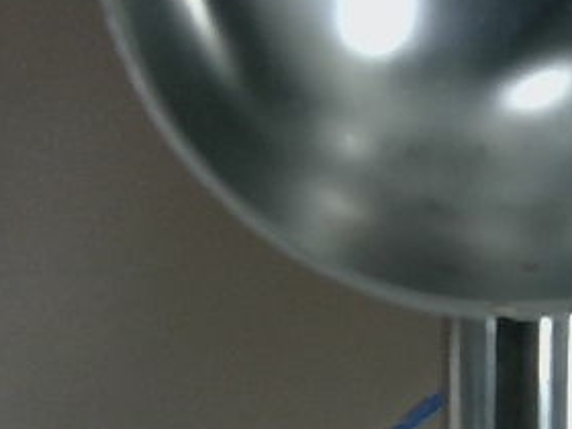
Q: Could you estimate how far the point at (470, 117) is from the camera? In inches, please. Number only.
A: 4.8
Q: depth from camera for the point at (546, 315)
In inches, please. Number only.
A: 4.2
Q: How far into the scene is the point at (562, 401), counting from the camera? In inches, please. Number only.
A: 4.3
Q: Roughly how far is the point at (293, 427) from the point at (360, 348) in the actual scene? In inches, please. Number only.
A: 2.3
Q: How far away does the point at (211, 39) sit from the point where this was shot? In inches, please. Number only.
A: 5.2
